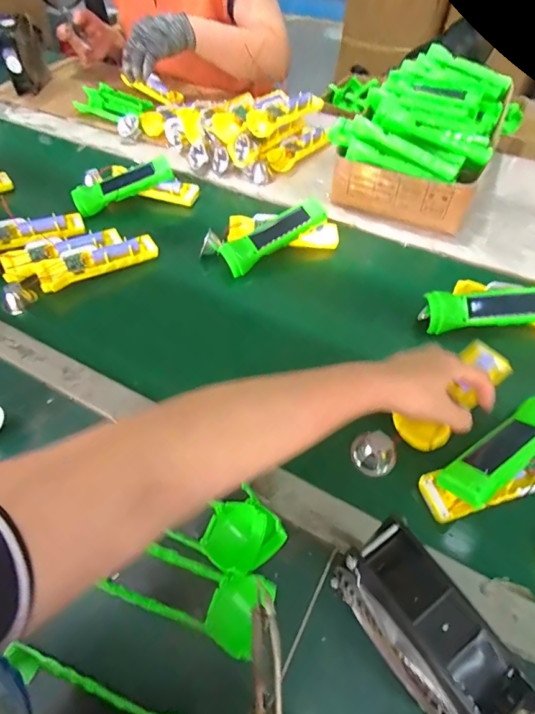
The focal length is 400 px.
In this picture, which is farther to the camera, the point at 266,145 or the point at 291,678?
the point at 266,145

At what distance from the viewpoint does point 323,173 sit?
742 millimetres

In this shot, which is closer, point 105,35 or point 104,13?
point 105,35

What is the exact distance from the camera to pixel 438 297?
1.633 ft

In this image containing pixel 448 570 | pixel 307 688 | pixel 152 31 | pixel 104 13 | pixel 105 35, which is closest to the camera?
pixel 307 688

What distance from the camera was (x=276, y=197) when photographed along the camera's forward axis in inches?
28.15

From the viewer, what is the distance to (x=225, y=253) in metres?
0.572

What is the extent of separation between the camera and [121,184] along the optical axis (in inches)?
26.08

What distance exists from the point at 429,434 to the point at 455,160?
0.433 metres

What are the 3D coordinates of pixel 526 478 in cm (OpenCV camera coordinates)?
(23.6, 11.1, 37.0)

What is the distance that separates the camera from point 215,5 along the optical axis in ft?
2.844

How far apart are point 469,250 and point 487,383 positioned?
0.279 m

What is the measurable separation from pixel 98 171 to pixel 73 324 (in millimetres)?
282

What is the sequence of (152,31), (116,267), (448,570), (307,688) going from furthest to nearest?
(152,31) > (116,267) > (448,570) > (307,688)

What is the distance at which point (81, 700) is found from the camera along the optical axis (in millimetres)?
335

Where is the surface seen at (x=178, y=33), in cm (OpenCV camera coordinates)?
(-17.5, -63.4, 79.0)

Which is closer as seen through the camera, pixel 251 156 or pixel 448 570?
pixel 448 570

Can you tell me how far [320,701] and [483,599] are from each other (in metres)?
0.152

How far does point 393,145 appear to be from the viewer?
1.891ft

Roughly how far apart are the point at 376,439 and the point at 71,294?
452 millimetres

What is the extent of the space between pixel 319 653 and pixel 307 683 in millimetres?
21

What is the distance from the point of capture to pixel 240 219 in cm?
61.3

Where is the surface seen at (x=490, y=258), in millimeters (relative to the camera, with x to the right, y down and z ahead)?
(322, -143, 585)
